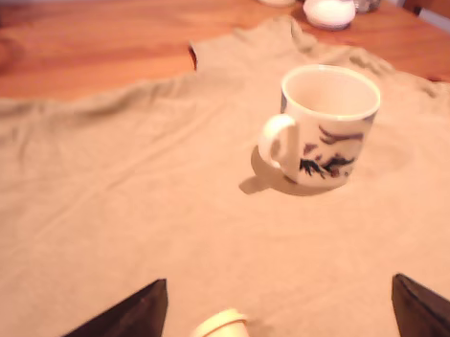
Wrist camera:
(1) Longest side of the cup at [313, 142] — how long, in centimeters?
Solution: Somewhere around 10.8 centimeters.
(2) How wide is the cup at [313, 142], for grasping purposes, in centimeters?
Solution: I'd estimate 7.3 centimeters.
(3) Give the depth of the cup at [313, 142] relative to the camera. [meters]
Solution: Maybe 0.344 meters.
